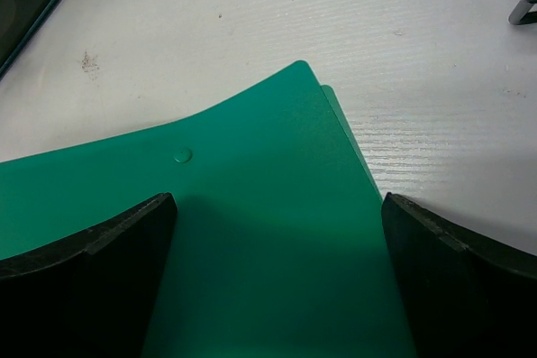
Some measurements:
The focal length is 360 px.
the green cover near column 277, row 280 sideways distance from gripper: Right by 1 mm
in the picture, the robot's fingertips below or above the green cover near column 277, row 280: Above
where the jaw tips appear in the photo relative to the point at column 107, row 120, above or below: Below
